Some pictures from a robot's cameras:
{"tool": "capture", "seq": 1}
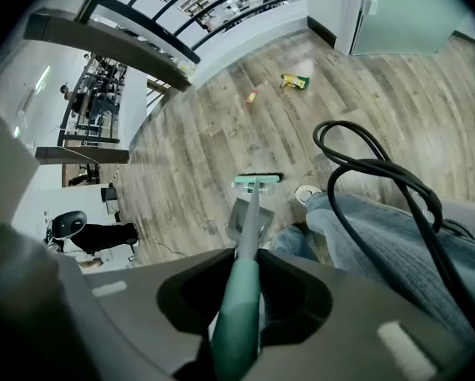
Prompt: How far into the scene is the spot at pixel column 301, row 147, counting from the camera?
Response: Approx. 61.0 centimeters

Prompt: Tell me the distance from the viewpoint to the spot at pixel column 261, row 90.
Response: Approx. 66.2 centimeters

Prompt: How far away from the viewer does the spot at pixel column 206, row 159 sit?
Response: Approx. 90.4 centimeters

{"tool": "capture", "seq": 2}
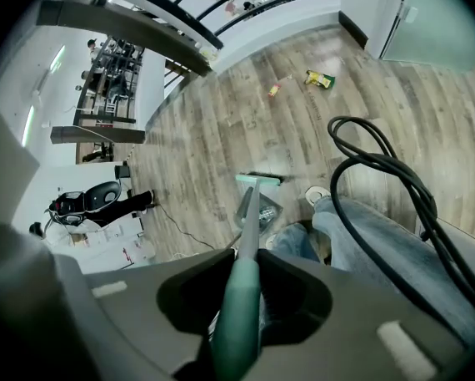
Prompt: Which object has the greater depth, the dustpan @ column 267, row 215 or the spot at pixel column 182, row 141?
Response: The spot at pixel column 182, row 141

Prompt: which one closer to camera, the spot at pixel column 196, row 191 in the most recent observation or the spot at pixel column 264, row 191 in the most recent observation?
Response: The spot at pixel column 264, row 191 in the most recent observation

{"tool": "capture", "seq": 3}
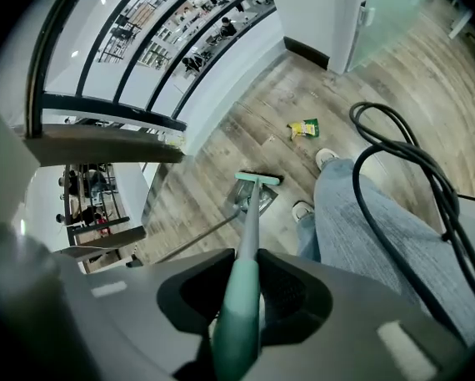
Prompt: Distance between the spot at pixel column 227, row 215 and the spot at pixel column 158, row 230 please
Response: Approx. 112.6 centimeters

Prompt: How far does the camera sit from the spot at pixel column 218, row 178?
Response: Approx. 88.1 centimeters

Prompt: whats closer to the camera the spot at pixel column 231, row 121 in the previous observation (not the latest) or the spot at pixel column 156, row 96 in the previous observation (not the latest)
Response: The spot at pixel column 231, row 121 in the previous observation (not the latest)

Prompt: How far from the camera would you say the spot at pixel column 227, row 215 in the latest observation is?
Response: Approx. 87.9 centimeters

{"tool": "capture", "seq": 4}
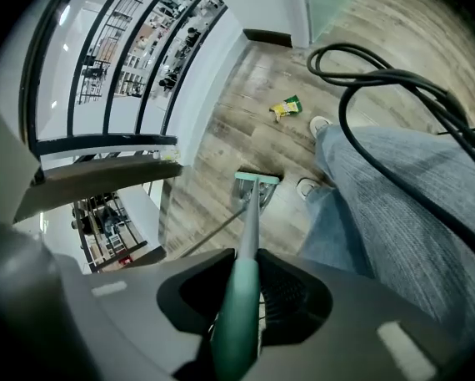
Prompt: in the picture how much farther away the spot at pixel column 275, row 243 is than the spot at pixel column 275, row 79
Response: Approx. 23.6 centimeters

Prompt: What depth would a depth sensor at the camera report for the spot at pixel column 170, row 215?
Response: Approx. 134.9 centimeters

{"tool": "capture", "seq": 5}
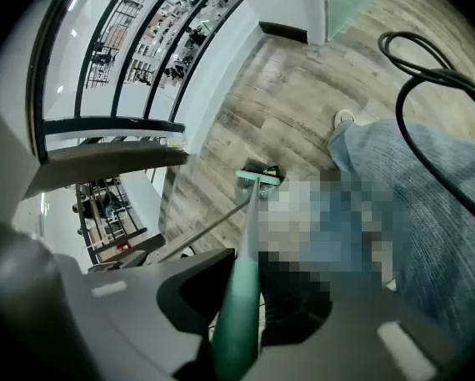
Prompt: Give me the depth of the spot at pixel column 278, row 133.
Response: Approx. 65.0 centimeters

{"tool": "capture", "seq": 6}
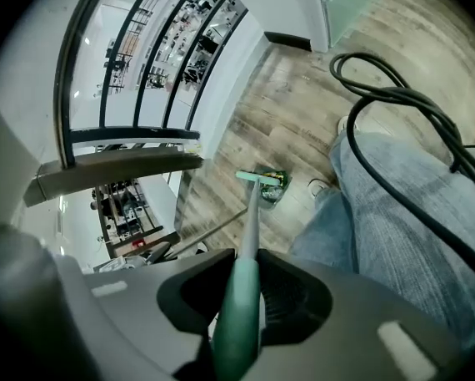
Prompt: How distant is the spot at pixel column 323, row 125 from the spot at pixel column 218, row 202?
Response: Approx. 100.7 centimeters

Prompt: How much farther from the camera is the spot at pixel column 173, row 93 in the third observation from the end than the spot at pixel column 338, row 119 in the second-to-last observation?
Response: 16.1 centimeters

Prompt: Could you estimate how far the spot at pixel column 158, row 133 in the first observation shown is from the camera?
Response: Approx. 117.1 centimeters

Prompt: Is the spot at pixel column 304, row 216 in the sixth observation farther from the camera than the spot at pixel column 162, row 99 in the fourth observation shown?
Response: No

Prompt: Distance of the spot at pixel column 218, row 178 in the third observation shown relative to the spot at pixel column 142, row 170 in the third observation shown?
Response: Approx. 246.0 centimeters

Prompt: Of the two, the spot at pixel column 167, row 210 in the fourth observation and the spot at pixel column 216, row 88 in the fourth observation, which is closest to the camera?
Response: The spot at pixel column 216, row 88 in the fourth observation

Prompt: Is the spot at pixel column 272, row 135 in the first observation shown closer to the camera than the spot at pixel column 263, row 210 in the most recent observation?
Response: Yes

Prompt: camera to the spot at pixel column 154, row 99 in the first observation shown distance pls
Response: Approx. 232.0 centimeters

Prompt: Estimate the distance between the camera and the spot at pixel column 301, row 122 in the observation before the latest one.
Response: Approx. 57.4 centimeters

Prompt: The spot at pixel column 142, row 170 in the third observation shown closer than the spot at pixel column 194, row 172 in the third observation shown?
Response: No

